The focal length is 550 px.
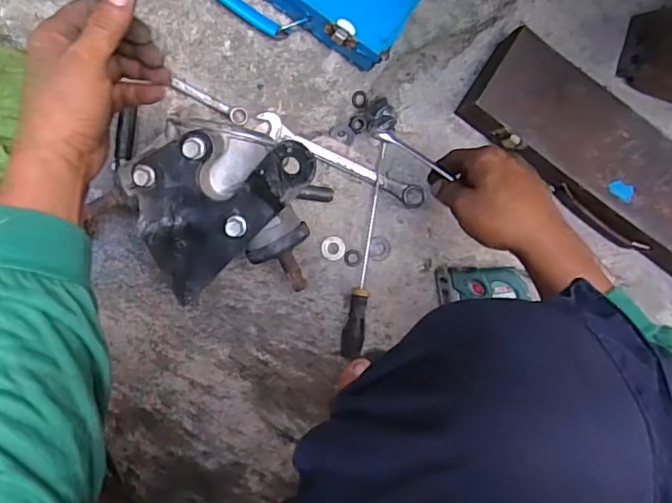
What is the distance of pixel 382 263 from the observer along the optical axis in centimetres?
63.3

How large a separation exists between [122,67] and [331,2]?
233 millimetres

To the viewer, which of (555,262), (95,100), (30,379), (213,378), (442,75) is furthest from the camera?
(442,75)

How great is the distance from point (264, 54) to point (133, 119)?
155mm

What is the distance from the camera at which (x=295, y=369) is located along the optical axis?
2.006ft

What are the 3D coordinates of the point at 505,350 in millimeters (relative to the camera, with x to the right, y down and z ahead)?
(69, 41, 236)

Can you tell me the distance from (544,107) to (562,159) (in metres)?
0.062

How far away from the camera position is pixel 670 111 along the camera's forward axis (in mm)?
735

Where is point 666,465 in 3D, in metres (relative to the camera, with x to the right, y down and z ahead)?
(0.136, 0.089, 0.246)

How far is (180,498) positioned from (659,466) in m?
0.485

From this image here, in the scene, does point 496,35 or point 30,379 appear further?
point 496,35

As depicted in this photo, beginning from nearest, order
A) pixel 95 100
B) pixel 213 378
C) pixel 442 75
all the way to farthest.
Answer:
pixel 95 100 < pixel 213 378 < pixel 442 75

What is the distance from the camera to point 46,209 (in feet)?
1.048

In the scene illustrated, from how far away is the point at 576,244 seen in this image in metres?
0.430

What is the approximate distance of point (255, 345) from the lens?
59.7 cm

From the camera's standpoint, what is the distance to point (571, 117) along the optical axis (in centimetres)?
62.5

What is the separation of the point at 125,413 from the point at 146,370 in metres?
0.050

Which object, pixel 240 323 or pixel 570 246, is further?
pixel 240 323

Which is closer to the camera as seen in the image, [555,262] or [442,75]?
[555,262]

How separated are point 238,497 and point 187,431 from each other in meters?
0.093

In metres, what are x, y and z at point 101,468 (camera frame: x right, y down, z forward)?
(-0.134, 0.124, 0.306)

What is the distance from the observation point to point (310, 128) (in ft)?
1.986

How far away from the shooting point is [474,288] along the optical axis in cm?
61.0
